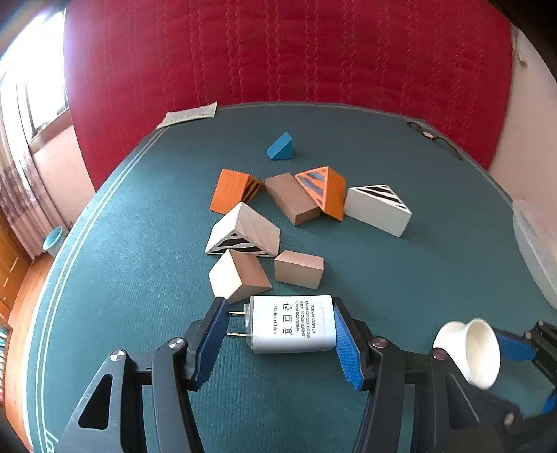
[request] In the actual world, point [167, 151] is how far from point [295, 322]? Round it. Tell me briefly.
[reply] 34 cm
[request] How much further from the camera does point [275, 73] appear to be than point [272, 277]? Round it. Tell me briefly.
[reply] Around 28 cm, I think.
[request] How far does the camera sit from point [372, 368]? Round it. Tell me briefly.
[reply] 6 cm or so.
[request] Measure the straight-line distance from point [372, 368] to point [275, 73]. Round it. Tell me briefly.
[reply] Estimated: 61 cm.
[request] Would you say point [437, 263] or point [417, 363] is farther from the camera? Answer in a sentence.
[reply] My answer is point [437, 263].
